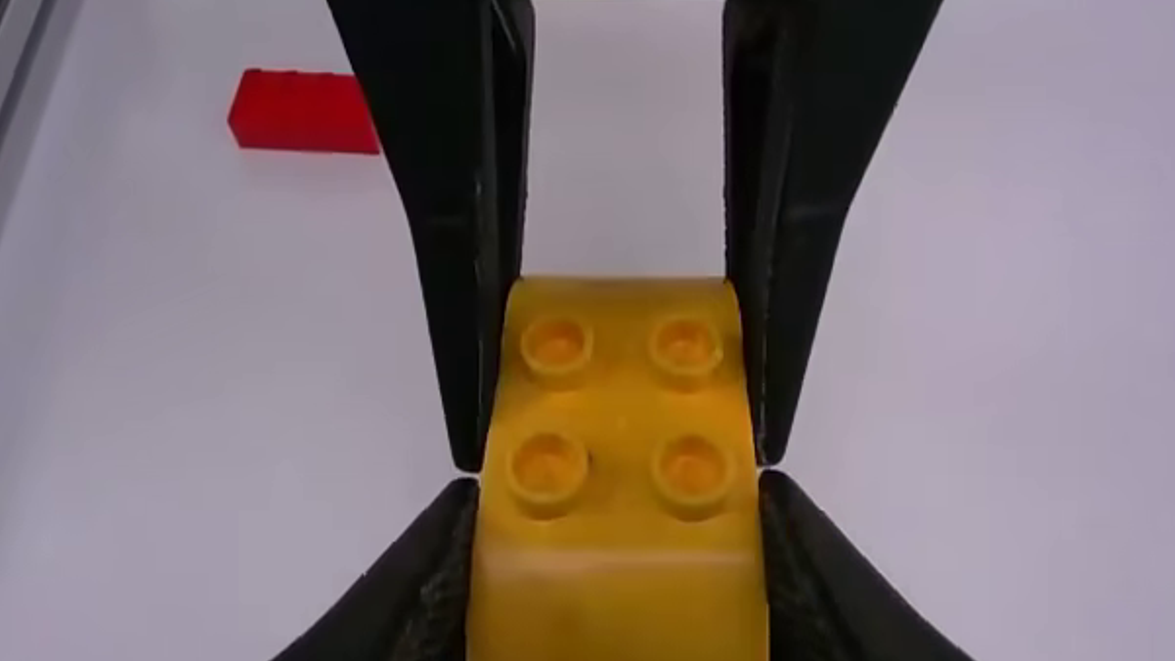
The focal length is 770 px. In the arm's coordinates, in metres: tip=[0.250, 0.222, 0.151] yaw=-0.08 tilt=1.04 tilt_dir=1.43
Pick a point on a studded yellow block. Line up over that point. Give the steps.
Studded yellow block: pixel (616, 581)
Where the gripper would land: (621, 519)
Gap right in the image ≈ -0.001 m
Gap up in the image ≈ -0.009 m
Image right, in the arm's axes = (cos(yaw), sin(yaw)) = (cos(-0.08), sin(-0.08)) = (0.997, -0.080)
Image up, in the arm's axes = (-sin(yaw), cos(yaw)) = (0.080, 0.997)
Move = gap right * image right + gap up * image up = -0.001 * (0.997, -0.080) + (-0.009) * (0.080, 0.997) = (-0.002, -0.009) m
New position = tip + move = (0.250, 0.222) + (-0.002, -0.009) = (0.248, 0.213) m
Distance to move = sqrt((-0.002)^2 + (-0.009)^2) = 0.009 m
Lined up before the move (within 0.02 m)? 0.009 < 0.02, so yes
